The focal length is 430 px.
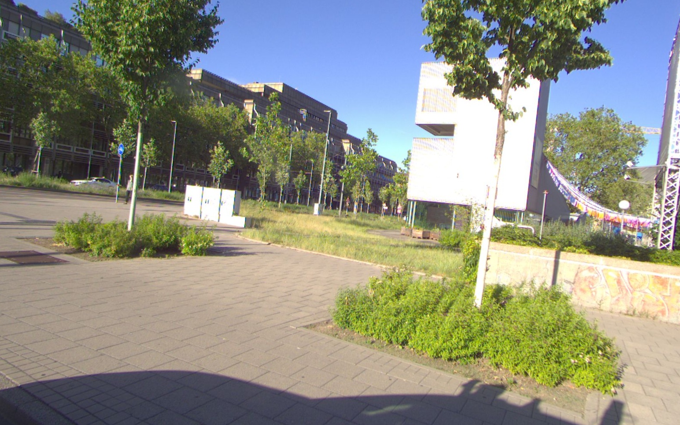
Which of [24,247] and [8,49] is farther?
[8,49]

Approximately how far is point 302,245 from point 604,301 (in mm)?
7157

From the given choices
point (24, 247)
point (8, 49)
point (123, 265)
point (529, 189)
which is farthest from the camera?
point (8, 49)

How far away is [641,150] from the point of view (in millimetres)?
67927

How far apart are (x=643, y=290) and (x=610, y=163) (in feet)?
211

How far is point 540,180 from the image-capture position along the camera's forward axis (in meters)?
34.7

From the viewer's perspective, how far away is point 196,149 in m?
69.7

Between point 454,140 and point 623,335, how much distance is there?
29.2m

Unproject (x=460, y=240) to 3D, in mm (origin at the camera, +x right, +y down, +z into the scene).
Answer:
(6557, 1482, 23331)

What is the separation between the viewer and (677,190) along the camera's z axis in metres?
13.6

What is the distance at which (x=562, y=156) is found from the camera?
72.3 metres

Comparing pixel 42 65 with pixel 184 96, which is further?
pixel 42 65

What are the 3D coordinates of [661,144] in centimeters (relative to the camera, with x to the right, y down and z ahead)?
(1272, -260, 1646)

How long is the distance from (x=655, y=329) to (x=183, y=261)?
7943mm

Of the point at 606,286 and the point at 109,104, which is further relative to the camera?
the point at 109,104

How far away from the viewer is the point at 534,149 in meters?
31.1

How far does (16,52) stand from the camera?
49827 mm

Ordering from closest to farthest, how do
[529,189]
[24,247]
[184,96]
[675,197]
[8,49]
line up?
[24,247]
[184,96]
[675,197]
[529,189]
[8,49]

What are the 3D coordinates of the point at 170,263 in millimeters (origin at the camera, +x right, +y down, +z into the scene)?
(-2972, 868, 7863)

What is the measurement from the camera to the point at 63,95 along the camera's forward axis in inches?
2020

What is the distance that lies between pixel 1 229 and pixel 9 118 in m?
61.9

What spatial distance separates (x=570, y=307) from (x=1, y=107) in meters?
63.3

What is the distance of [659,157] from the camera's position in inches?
652
